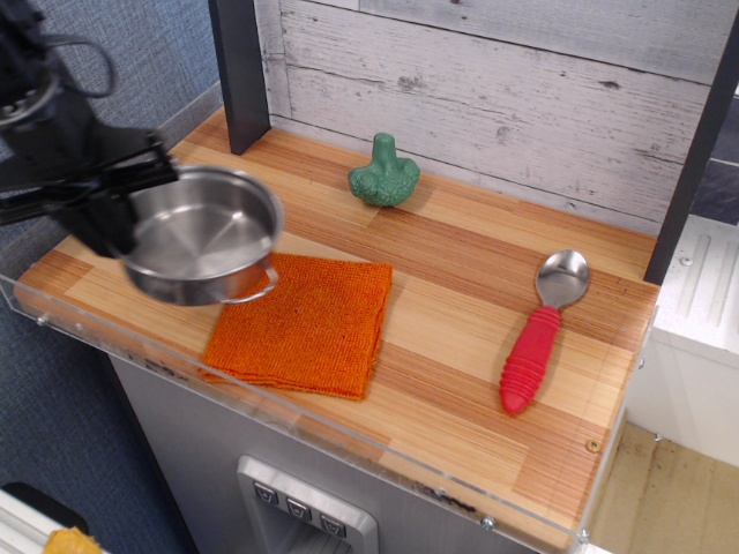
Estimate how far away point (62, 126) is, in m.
0.329
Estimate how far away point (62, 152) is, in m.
0.337
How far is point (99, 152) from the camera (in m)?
0.353
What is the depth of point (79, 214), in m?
0.369
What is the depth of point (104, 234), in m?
0.395
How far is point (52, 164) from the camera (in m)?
0.341
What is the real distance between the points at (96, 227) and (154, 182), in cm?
4.6
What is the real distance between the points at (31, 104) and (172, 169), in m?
0.075
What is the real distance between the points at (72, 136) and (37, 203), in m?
0.053
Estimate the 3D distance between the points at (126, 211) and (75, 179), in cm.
3.2
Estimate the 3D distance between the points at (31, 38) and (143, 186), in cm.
9.2
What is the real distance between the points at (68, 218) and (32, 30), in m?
0.098
